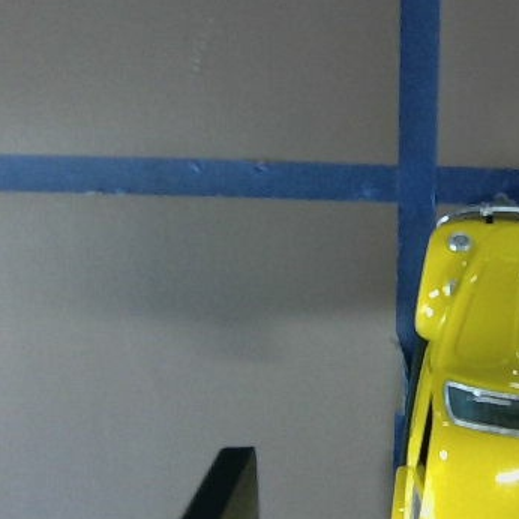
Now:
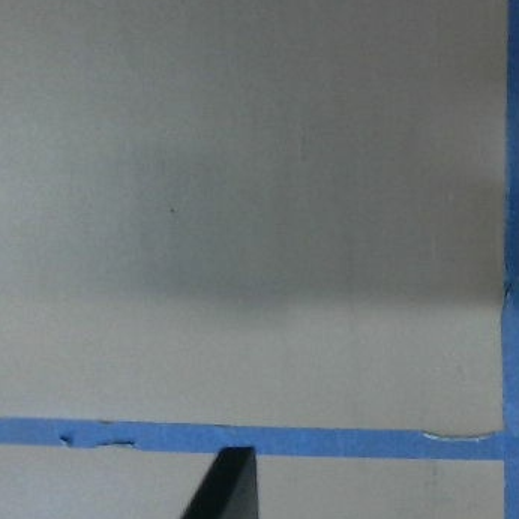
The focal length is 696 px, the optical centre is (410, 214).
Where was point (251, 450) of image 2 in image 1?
on the gripper
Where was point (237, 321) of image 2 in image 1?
out of view
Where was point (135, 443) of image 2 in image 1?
out of view
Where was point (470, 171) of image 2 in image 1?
out of view
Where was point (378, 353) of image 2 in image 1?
out of view
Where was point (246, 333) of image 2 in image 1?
out of view
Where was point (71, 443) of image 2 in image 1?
out of view
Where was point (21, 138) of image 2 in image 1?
out of view
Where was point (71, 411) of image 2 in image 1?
out of view
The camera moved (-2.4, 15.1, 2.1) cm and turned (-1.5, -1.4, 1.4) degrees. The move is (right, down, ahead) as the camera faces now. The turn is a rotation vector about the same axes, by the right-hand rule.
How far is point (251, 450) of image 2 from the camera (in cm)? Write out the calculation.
In image 1: it moves with the camera, so can't triangulate
Depth ≈ 14.3 cm
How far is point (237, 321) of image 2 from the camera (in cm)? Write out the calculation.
In image 1: out of view, so can't triangulate
Depth ≈ 21.2 cm
